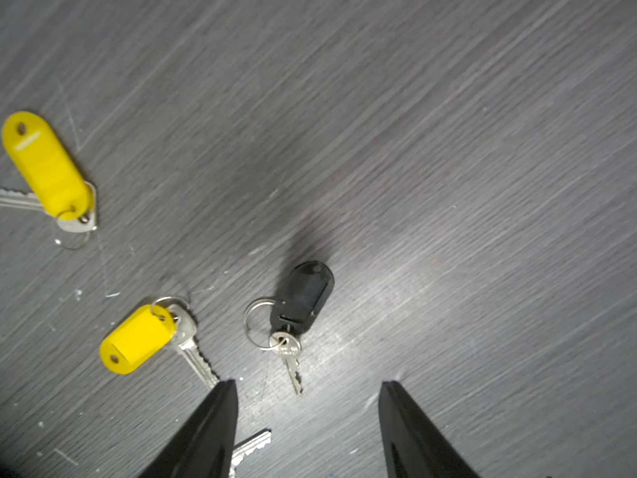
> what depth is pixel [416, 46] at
Maybe 11.8 cm.
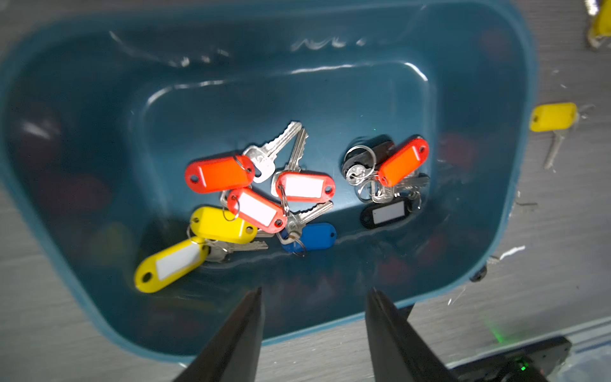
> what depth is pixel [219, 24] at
Maybe 8.9 cm.
